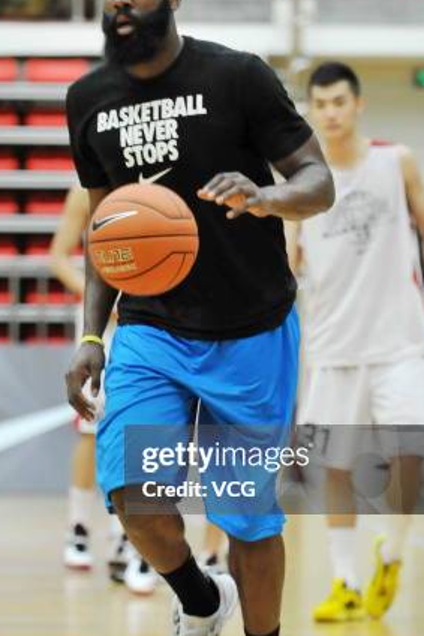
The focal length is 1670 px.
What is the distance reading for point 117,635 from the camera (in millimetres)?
5775

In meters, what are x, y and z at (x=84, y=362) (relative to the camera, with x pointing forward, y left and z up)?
(3.89, 0.30, -0.10)

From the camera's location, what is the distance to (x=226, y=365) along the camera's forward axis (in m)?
3.78

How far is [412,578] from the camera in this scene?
25.2 ft

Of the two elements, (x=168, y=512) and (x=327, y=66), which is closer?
(x=168, y=512)

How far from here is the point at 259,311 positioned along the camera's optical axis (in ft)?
12.5

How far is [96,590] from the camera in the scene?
23.2 feet

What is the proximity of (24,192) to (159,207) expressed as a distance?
42.0 ft

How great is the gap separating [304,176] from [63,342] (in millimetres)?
10185

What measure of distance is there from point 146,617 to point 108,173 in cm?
280

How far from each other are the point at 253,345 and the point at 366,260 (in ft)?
8.06

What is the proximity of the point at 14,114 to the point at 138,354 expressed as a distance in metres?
12.9

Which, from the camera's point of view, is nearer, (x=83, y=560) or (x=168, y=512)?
(x=168, y=512)

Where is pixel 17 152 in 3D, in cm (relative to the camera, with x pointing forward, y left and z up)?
(1640, 191, 163)

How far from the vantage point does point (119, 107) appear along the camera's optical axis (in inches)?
150

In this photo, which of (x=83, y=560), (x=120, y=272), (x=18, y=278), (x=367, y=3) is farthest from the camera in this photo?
(x=367, y=3)

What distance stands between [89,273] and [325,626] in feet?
7.79

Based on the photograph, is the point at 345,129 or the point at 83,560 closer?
the point at 345,129

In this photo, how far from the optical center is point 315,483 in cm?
622

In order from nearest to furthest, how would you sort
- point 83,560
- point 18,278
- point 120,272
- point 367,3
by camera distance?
point 120,272
point 83,560
point 18,278
point 367,3

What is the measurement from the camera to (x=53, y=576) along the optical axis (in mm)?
7498

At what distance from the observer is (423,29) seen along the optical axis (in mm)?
16645

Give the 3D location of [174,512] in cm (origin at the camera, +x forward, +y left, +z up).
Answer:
(375, 8, -44)
